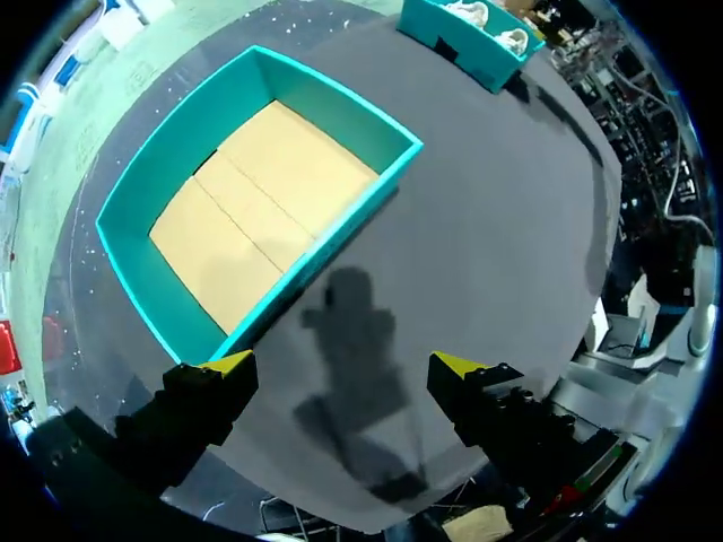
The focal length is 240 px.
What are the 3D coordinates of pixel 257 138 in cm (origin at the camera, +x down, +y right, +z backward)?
(-22.8, -16.6, -34.4)

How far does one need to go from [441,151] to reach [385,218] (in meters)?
0.17

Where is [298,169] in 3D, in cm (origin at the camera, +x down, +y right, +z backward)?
(-15.9, -8.7, -35.0)

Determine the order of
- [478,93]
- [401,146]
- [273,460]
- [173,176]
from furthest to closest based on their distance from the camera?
1. [478,93]
2. [273,460]
3. [173,176]
4. [401,146]

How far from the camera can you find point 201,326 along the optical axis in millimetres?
301

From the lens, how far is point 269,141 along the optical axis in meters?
0.34

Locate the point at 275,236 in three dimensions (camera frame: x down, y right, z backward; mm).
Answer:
(-51, -119, -347)

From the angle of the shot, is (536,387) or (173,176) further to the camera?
(536,387)

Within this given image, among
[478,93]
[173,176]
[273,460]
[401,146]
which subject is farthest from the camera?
[478,93]

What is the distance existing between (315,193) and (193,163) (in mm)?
232

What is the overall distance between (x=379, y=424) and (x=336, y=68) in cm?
69.7

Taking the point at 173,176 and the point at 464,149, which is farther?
the point at 464,149

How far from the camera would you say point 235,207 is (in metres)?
0.34

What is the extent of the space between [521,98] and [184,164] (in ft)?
2.60

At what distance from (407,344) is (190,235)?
40.7cm

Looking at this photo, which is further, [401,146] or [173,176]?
[173,176]

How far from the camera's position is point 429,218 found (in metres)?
0.37

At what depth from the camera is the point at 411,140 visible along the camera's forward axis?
0.22 m

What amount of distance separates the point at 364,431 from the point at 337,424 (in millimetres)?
53

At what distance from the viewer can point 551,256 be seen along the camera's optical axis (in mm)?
389

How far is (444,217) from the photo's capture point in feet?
1.22

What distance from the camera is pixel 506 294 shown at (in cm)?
38.0

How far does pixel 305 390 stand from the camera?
0.35m
